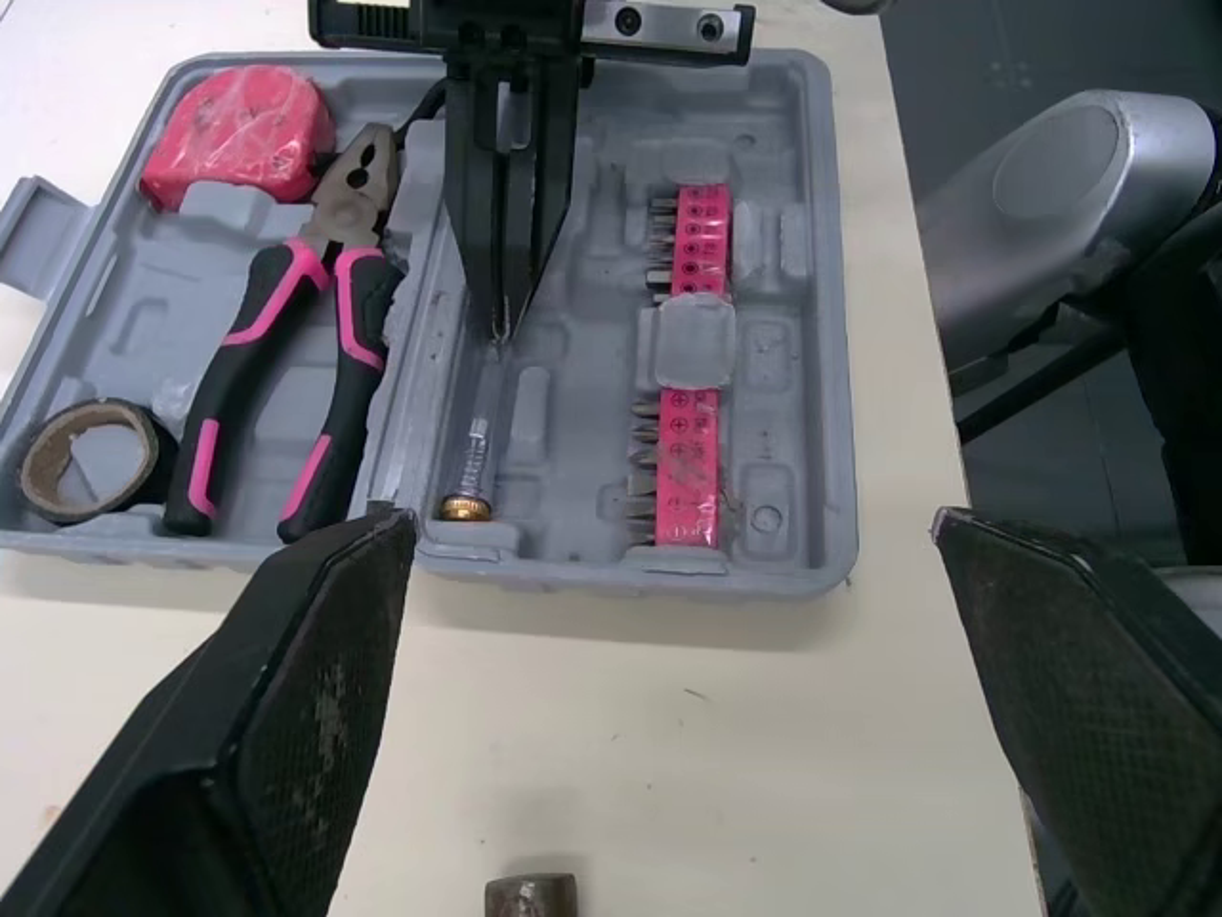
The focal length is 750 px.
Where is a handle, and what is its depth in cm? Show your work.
Pixel: (287, 272)
Endpoints: (169, 530), (303, 243)
Apparent span = sqrt((303 - 169)^2 + (530 - 243)^2) = 317 px
Physical span ≈ 9.5 cm
Depth = focal length * physical span / apparent span = 750 * 9.5 / 317 = 22.5 cm
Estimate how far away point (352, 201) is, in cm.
24.8
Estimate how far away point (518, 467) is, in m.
0.21
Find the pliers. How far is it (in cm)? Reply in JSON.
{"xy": [337, 243], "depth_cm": 24.2}
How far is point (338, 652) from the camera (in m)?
0.07
